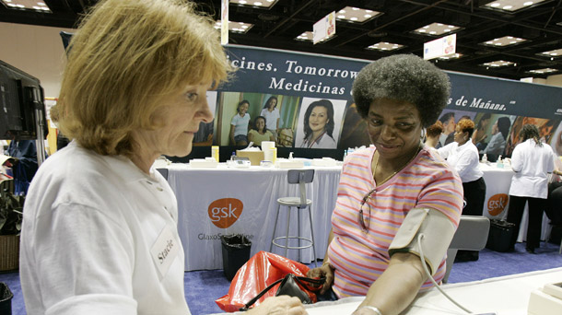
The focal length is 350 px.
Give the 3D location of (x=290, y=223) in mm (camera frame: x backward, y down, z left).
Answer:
(-4203, 796, -117)

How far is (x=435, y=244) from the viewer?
1.12 m

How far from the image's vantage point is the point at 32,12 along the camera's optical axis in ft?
26.2

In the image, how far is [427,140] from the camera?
4582mm

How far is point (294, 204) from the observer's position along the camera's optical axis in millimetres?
3768

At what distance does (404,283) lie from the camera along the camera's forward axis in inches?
41.9

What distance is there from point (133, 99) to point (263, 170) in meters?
3.45

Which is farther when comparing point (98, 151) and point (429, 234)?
point (429, 234)

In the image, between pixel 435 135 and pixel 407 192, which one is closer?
pixel 407 192

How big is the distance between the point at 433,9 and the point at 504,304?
8406 millimetres

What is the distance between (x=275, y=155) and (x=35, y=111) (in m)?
2.81

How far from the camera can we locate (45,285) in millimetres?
537

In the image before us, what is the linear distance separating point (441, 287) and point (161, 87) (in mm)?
1105

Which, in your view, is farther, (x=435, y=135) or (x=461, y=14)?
(x=461, y=14)

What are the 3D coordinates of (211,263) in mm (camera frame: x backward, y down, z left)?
(-4008, 1225, 801)

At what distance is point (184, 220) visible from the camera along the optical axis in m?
3.86

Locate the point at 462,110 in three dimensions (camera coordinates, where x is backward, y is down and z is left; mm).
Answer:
(-6137, -820, -3192)

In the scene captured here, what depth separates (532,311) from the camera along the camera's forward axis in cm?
100

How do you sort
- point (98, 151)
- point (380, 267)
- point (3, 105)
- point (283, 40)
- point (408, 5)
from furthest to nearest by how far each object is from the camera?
point (283, 40)
point (408, 5)
point (3, 105)
point (380, 267)
point (98, 151)

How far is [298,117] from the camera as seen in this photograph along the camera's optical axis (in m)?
5.19

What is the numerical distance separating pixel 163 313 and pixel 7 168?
17.4 feet

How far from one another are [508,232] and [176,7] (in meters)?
5.55

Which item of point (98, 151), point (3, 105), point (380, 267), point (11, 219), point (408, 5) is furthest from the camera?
point (408, 5)
